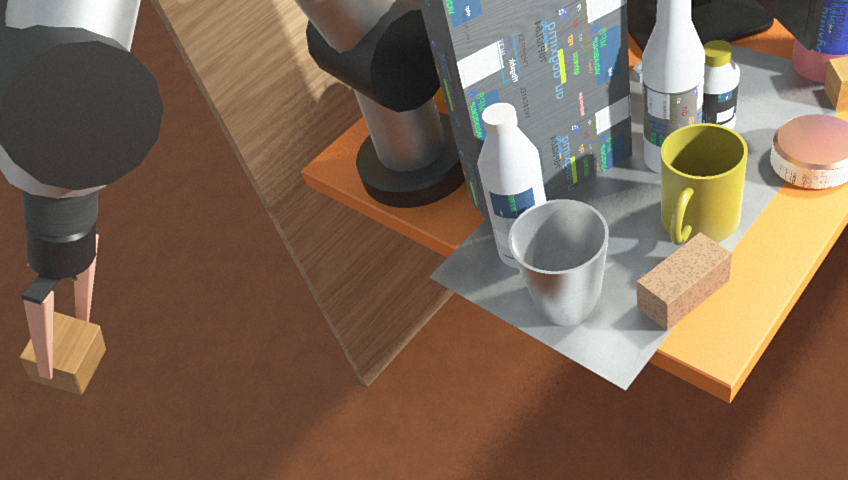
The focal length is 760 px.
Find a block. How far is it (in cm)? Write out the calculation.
Pixel: (69, 354)
Edge pixels: (52, 386), (73, 318)
Size in pixels = sqrt((73 - 52)^2 + (386 - 318)^2) = 71 px
Physical size ≈ 7.1 cm
Depth = focal length * physical size / size in pixels = 760 * 7.1 / 71 = 76.0 cm
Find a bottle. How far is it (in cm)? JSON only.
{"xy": [719, 84], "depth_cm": 82.0}
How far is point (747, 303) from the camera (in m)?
0.719
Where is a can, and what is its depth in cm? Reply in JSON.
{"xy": [811, 151], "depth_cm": 77.8}
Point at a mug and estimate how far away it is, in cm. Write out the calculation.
Pixel: (702, 195)
Edge pixels: (704, 123), (704, 234)
Size in pixels = 234 - 123 = 111 px
Physical size ≈ 11.0 cm
Depth = focal length * physical size / size in pixels = 760 * 11.0 / 111 = 75.3 cm
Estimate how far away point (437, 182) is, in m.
0.881
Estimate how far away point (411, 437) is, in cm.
145.2
